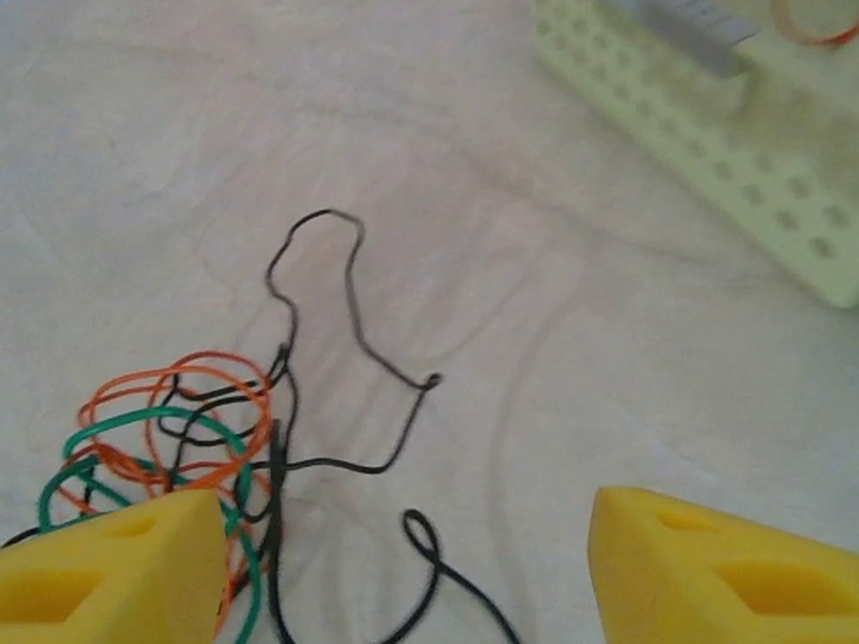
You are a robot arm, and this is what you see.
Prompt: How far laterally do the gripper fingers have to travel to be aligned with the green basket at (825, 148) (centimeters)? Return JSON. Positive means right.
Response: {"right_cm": 12.0}

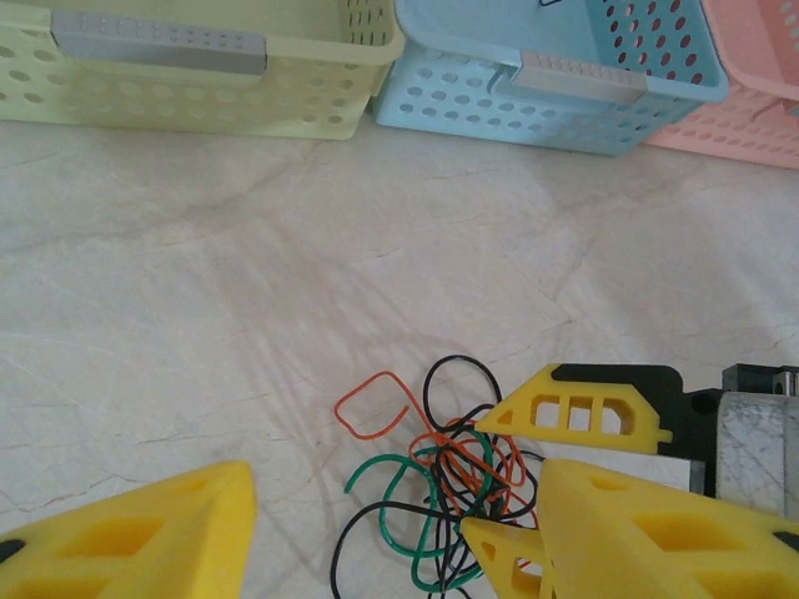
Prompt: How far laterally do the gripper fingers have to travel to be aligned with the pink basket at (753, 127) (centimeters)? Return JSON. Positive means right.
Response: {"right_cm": 25.9}

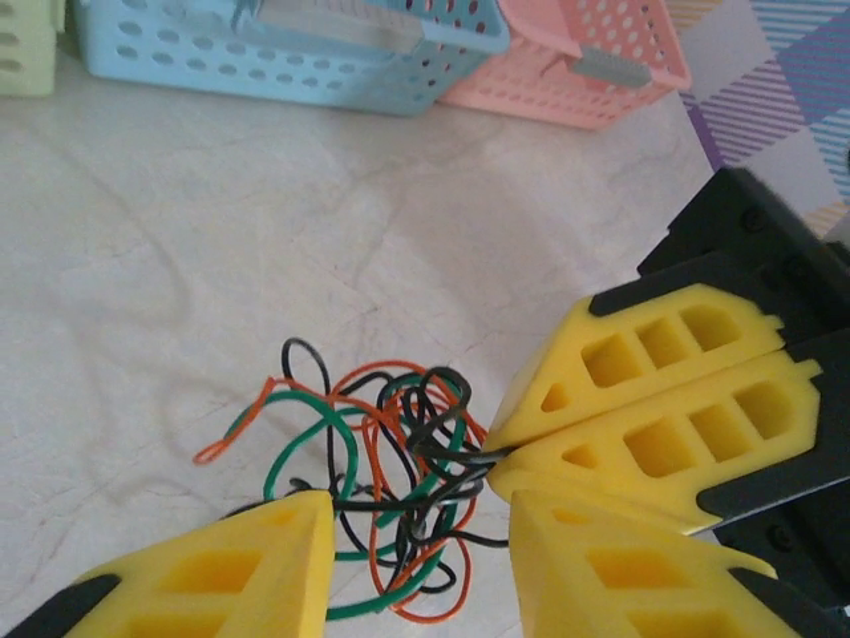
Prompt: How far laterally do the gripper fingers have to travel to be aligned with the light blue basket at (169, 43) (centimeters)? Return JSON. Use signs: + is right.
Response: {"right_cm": -11.0}

